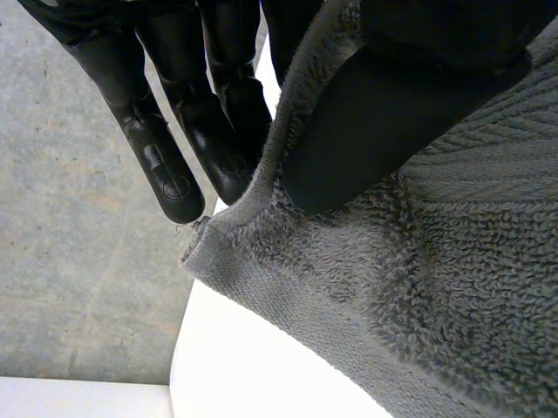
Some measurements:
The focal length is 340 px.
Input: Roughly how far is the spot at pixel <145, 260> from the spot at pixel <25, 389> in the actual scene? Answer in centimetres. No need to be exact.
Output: Around 21 cm, point to point.
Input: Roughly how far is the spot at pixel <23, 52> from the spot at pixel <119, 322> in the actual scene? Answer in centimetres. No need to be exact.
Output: Around 38 cm, point to point.
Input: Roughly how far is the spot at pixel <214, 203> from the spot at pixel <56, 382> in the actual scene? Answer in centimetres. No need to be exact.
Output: Around 33 cm, point to point.
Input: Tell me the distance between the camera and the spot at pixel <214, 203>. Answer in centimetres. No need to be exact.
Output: The spot at pixel <214, 203> sits about 54 cm away.
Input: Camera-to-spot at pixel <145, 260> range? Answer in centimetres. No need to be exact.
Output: Approximately 51 cm.
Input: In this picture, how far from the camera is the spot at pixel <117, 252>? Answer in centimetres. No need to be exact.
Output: 49 cm or so.
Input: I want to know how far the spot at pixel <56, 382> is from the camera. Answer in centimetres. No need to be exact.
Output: Its depth is about 46 cm.
